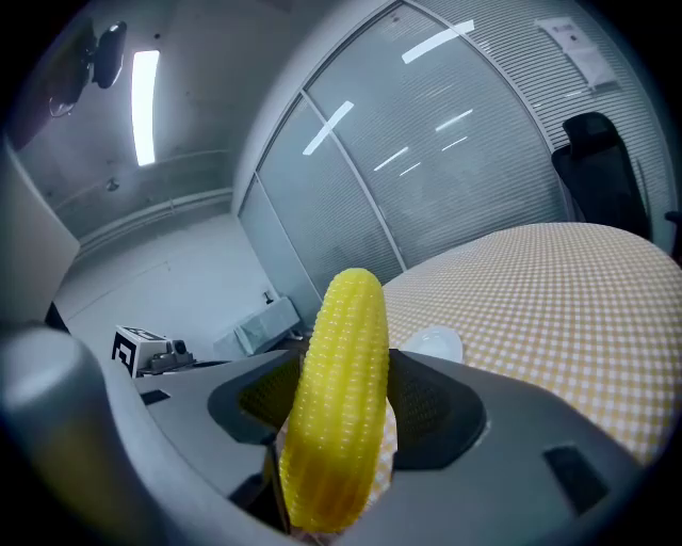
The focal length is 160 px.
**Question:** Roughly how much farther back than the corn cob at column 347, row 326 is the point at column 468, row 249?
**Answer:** ~55.9 cm

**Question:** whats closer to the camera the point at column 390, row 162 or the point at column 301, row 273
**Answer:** The point at column 390, row 162

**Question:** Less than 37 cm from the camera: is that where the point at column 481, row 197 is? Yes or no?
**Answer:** No

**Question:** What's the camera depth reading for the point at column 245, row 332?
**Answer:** ~181.3 cm

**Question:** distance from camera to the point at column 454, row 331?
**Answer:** ~29.2 cm

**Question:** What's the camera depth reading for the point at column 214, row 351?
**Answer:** ~153.2 cm

